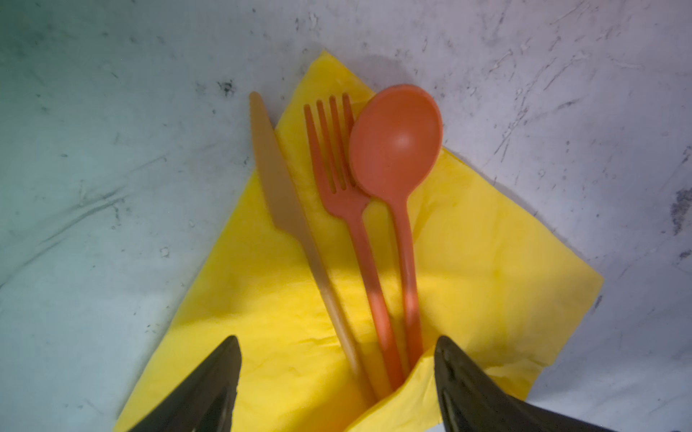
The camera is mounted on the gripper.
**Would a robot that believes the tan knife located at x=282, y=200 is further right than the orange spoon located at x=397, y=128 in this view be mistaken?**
yes

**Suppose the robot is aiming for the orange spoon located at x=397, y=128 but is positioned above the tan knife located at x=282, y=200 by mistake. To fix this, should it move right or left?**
right

